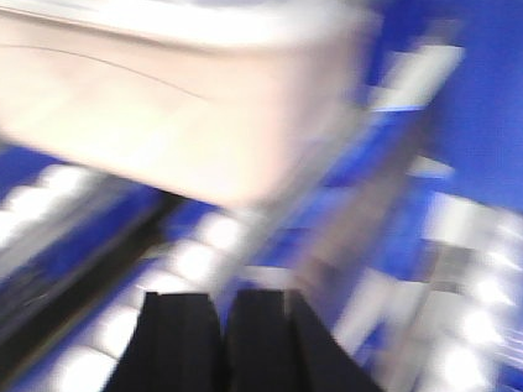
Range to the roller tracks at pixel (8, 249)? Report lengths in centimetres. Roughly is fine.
41 centimetres.
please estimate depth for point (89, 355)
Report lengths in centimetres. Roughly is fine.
Close to 33 centimetres.
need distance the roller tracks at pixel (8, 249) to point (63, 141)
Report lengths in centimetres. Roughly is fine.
I get 9 centimetres.
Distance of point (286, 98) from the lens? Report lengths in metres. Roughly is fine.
Estimated at 0.36 metres.
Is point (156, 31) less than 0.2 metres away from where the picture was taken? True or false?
false
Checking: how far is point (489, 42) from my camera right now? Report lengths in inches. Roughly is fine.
It's 14 inches away.
